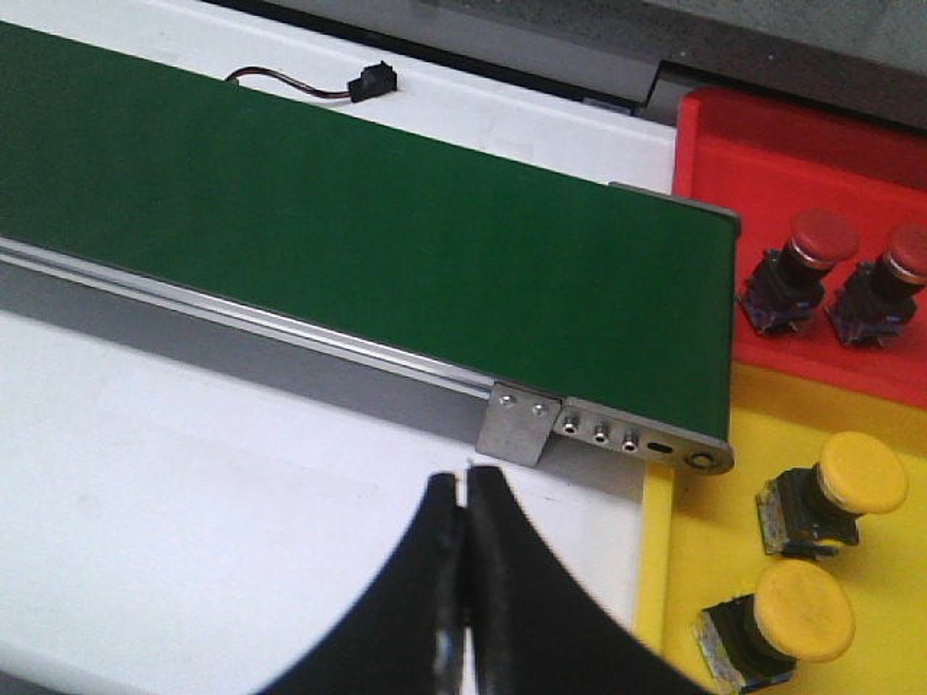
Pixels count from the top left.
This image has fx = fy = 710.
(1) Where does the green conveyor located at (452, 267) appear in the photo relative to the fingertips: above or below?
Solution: Above
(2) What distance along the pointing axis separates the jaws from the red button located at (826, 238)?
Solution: Roughly 285 mm
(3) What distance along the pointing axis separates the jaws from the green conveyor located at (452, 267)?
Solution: Roughly 255 mm
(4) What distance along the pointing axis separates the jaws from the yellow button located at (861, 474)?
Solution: Roughly 169 mm
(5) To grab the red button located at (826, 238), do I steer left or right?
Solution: Right
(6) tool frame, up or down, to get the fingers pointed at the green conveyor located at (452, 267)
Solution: Down
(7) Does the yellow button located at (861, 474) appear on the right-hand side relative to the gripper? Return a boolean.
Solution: True
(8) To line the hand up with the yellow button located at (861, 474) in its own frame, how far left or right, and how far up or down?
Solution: Right: 173 mm, then down: 97 mm
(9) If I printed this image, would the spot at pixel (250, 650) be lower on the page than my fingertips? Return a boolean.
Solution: True
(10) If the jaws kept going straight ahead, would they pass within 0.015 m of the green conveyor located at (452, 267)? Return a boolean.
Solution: False
